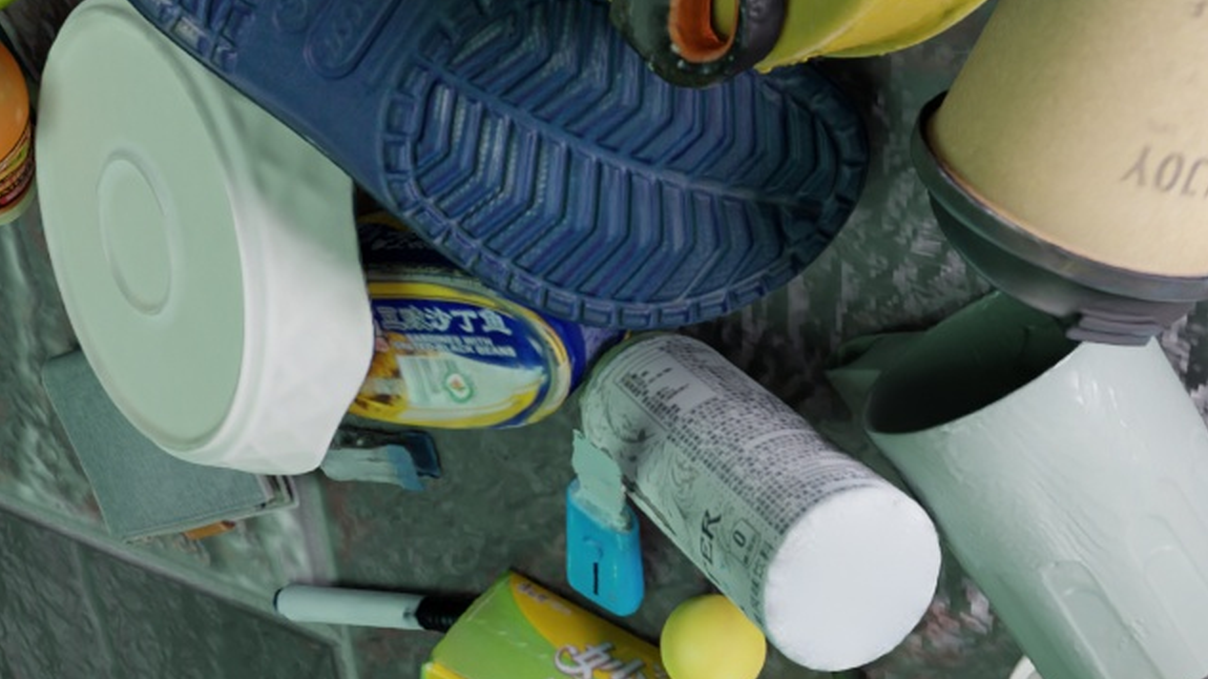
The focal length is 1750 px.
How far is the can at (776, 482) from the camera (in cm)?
56.1
